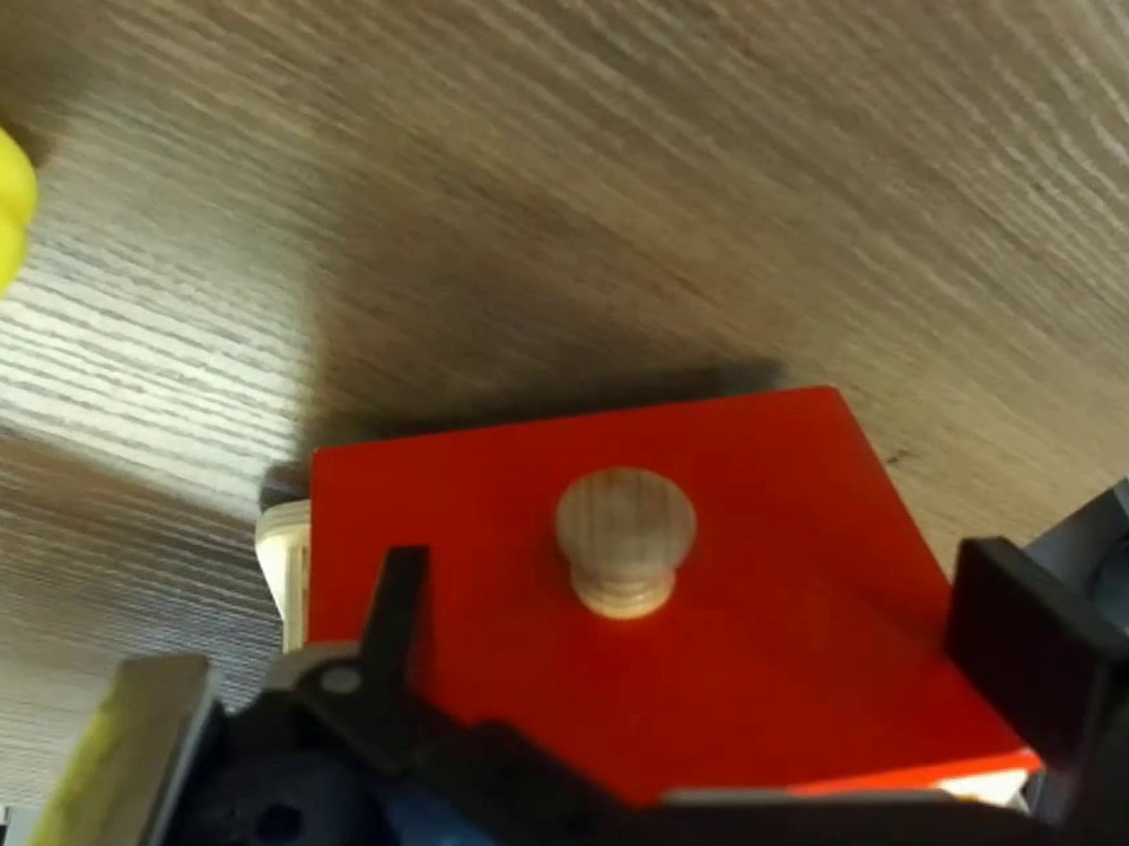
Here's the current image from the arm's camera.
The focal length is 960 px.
[request] Jaw opening for the round wooden knob? Answer in a sentence.
[reply] From the image, the width of the round wooden knob is estimated at 2.4 centimeters.
[request] What's the depth of the round wooden knob in this frame? Answer in a sentence.
[reply] The distance from the camera to the round wooden knob is 16.6 centimeters.
